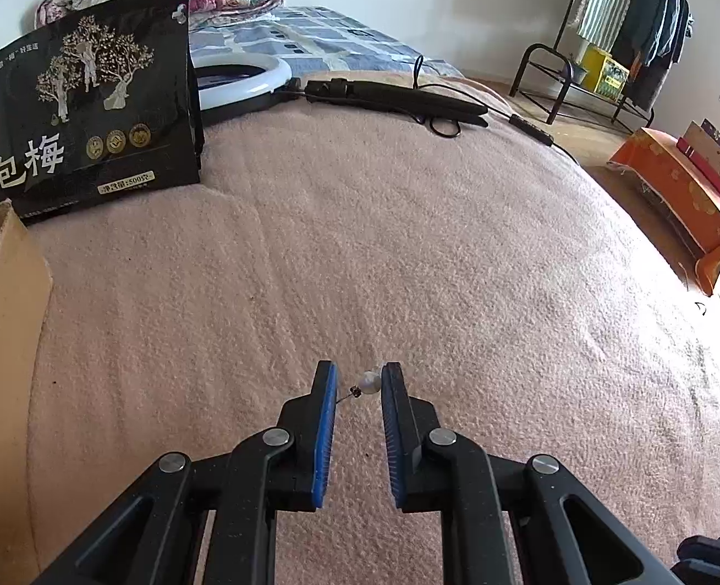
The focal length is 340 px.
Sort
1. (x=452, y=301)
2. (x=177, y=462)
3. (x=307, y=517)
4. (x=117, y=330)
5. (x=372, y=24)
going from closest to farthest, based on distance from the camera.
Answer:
(x=177, y=462), (x=307, y=517), (x=117, y=330), (x=452, y=301), (x=372, y=24)

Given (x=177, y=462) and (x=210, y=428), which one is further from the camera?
(x=210, y=428)

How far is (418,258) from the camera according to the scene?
0.679ft

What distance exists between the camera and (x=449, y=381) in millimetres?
161

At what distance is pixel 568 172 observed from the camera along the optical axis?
1.108 ft

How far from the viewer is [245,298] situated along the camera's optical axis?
0.172 meters

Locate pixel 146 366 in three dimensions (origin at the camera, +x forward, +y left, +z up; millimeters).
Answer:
(140, 104, -37)

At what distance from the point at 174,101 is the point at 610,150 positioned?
2156 millimetres

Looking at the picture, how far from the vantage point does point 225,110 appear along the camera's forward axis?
270 mm

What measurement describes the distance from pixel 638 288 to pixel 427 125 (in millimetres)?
274

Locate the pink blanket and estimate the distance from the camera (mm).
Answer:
(410, 246), 213 mm

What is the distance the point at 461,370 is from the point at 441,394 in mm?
18

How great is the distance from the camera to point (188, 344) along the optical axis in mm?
151

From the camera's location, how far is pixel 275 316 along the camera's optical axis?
16.9 centimetres

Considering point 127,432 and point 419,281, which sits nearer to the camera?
point 127,432

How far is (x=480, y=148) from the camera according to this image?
12.70 inches

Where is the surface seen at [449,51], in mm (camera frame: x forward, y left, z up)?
(1444, -489, 1294)

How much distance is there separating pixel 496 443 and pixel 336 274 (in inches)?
4.92
